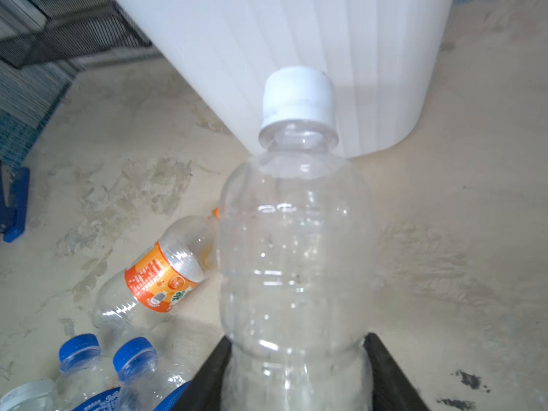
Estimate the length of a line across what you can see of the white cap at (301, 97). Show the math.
Physical span ≈ 2.7 cm
Opposite edges: (263, 97), (334, 97)
Span in the image = 334 - 263 = 71 px
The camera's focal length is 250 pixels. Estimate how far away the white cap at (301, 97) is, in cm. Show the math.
Depth = focal length · physical span / span in the image = 250 · 2.7 / 71 = 9.5 cm
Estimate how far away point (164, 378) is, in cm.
23.9
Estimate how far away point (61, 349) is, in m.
0.241
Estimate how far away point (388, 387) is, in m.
0.071
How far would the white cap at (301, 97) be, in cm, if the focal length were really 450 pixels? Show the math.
Depth = focal length · physical span / span in the image = 450 · 2.7 / 71 = 17.1 cm
